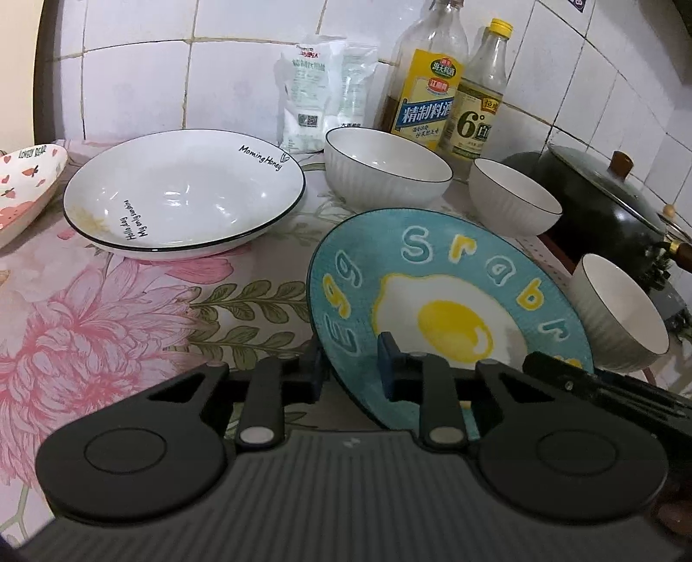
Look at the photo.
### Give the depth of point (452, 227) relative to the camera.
0.245 metres.

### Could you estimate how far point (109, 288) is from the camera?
0.164 metres.

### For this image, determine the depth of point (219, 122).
0.360 metres.

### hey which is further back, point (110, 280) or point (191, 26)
Point (191, 26).

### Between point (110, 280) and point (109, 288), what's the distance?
0.007 metres.

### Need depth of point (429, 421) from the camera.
0.064 metres.

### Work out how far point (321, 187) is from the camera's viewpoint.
0.312 metres.

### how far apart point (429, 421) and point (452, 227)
0.202 metres.

